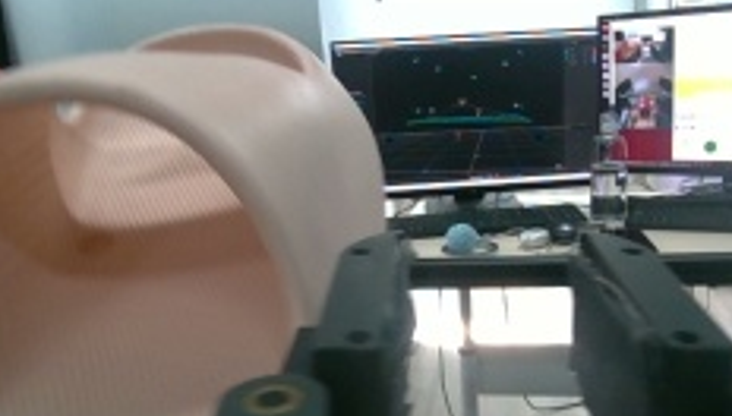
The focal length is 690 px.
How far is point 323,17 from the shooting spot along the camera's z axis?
5.237ft

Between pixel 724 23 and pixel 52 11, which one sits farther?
pixel 52 11

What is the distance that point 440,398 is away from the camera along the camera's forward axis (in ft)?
7.310

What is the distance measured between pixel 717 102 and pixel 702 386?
1596mm

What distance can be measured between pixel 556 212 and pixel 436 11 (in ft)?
8.468

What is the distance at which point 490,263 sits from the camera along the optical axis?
1006mm

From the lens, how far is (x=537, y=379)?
173.3 centimetres

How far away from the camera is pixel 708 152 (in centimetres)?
149.5

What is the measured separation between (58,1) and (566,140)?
1210 millimetres

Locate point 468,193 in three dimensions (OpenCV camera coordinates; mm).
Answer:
(256, -34, 1678)

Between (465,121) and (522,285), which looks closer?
(522,285)

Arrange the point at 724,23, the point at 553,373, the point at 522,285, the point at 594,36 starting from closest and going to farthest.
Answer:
1. the point at 522,285
2. the point at 724,23
3. the point at 594,36
4. the point at 553,373

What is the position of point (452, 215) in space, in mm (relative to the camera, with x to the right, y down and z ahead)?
(202, 19, 1563)

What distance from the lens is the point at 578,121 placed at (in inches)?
63.51

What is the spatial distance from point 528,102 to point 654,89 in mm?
288

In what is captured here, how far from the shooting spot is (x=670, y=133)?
1.534 m

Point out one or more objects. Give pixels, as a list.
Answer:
- desk [730, 244]

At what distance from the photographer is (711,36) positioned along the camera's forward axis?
56.70 inches
